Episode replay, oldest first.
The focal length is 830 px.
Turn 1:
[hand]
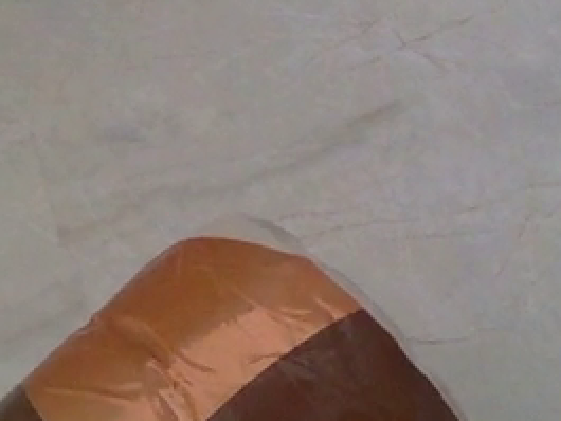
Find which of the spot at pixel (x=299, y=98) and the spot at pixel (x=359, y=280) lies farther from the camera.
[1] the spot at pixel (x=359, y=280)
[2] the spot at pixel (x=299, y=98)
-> [2]
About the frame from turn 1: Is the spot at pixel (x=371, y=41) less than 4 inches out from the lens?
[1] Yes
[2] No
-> [2]
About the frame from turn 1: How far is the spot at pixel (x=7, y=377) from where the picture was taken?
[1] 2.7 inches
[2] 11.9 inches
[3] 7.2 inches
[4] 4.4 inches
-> [3]
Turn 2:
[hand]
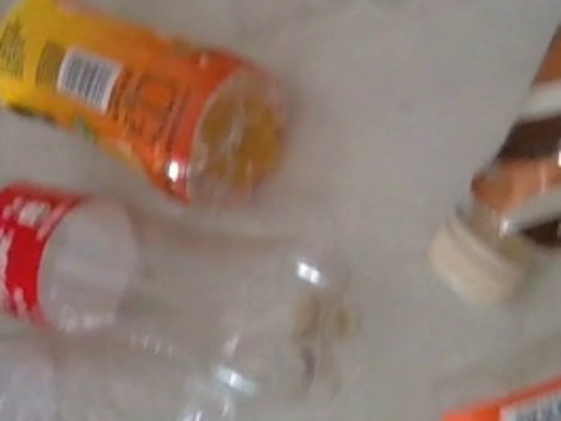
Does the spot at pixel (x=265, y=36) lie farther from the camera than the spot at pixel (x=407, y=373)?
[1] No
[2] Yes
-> [2]
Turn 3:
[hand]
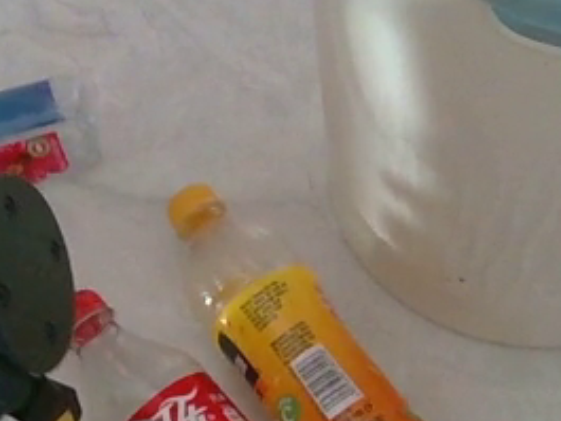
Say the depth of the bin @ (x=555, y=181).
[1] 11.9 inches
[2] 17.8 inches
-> [1]
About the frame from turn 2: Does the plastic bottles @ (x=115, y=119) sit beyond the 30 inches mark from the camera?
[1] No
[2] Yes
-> [1]
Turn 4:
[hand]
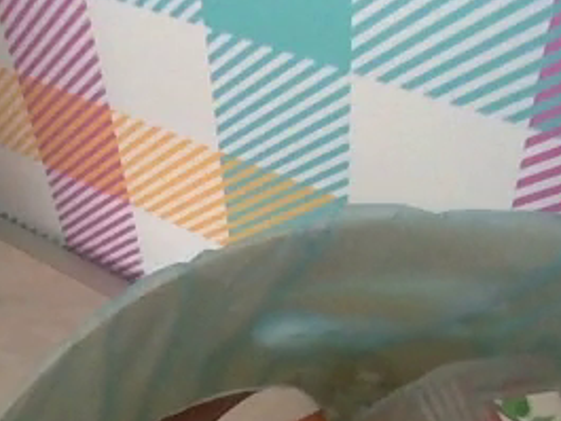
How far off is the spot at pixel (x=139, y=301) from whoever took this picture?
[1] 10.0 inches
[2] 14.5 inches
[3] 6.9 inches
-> [1]
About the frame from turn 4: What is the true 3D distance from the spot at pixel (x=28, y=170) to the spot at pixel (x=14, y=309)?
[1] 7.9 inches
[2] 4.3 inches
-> [2]
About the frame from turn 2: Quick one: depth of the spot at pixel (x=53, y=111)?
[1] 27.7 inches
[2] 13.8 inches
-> [2]
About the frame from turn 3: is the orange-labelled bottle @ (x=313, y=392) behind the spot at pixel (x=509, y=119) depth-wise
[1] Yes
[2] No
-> [1]
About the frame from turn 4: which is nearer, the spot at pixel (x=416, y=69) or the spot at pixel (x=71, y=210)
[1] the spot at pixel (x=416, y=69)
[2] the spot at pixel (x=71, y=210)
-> [1]
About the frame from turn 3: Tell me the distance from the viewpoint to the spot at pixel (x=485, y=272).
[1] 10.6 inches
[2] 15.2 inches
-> [2]
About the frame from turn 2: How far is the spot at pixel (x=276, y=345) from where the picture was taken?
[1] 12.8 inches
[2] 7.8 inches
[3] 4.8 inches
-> [1]
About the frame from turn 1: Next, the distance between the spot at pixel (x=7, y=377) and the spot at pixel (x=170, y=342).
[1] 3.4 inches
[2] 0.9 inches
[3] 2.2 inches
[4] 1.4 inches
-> [1]
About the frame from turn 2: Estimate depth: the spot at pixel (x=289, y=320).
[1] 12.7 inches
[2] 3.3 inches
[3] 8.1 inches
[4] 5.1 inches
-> [1]
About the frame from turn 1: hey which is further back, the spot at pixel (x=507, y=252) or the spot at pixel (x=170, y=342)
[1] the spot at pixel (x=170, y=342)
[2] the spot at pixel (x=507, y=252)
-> [2]
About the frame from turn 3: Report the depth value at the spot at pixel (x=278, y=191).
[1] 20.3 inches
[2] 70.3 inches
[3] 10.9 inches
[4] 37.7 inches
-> [1]
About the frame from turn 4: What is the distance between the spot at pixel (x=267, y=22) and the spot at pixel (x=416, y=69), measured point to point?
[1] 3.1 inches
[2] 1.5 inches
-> [1]
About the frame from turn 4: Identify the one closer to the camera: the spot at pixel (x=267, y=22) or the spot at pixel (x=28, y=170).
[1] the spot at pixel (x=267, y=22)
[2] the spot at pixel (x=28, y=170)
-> [1]
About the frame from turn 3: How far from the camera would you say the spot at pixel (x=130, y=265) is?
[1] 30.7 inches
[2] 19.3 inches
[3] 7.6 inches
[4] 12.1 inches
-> [2]
